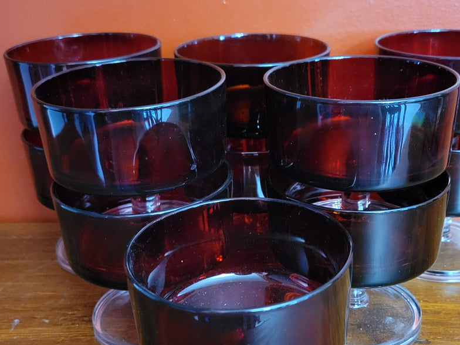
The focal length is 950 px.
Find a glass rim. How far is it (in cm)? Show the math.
Location: (249, 310)
Edge pixels: (126, 269), (351, 250)
Span in pixels = √((351 − 126)² + (269 − 250)²) = 226 px
True span ≈ 8.5 cm
Distance = focal length × true span / span in pixels = 950 × 8.5 / 226 = 35.7 cm
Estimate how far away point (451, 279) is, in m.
0.51
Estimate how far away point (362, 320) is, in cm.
48.0
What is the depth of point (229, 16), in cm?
52.2
